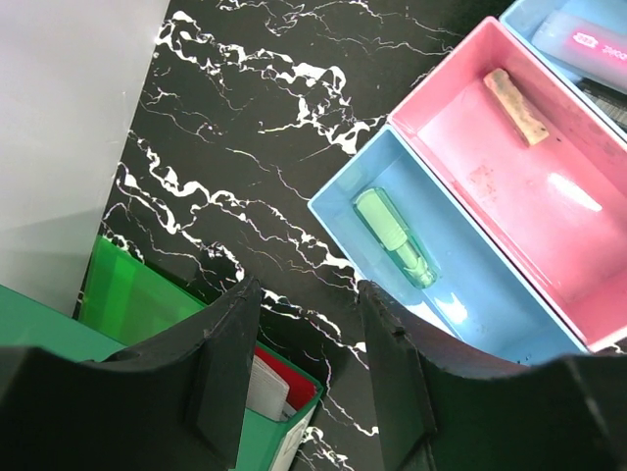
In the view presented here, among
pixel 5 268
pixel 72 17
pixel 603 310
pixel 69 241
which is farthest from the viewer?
pixel 69 241

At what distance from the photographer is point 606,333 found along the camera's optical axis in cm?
19.1

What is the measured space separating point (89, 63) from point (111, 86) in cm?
3.1

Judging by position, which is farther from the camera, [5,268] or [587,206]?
[5,268]

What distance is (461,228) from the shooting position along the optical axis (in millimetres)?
281

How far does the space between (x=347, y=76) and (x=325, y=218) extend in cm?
12.7

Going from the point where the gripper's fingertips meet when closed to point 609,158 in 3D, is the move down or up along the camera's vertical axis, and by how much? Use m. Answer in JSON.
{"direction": "up", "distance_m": 0.064}

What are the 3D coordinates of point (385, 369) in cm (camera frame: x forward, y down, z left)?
(10.6, 3.6, -2.0)

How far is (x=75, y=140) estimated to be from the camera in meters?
0.372

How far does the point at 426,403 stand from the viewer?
0.229 feet

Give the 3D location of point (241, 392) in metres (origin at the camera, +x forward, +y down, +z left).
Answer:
(0.117, 0.047, 0.023)

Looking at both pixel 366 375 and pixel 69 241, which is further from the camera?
pixel 69 241

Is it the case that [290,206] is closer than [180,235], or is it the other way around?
[290,206]

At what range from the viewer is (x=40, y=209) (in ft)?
1.232

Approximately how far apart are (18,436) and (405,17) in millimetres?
328

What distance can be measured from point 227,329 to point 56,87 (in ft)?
1.144

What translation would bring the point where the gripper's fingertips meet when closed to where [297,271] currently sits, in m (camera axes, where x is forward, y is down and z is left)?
(0.194, 0.010, 0.014)

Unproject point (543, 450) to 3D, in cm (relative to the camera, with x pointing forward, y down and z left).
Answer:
(4.1, 2.3, -2.5)

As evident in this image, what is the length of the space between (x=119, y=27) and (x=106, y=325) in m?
0.322

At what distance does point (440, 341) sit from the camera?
3.46 inches

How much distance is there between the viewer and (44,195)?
0.372 meters

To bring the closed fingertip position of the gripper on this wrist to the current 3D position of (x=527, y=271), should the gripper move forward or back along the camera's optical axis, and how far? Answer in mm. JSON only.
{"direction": "forward", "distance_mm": 56}

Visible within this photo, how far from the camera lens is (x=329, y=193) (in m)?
0.266

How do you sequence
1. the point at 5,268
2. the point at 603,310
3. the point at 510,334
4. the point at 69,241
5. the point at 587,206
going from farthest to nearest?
1. the point at 69,241
2. the point at 5,268
3. the point at 510,334
4. the point at 587,206
5. the point at 603,310

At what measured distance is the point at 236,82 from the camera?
0.355 meters

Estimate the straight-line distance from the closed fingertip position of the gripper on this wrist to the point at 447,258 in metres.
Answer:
0.171

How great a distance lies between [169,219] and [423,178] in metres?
0.263
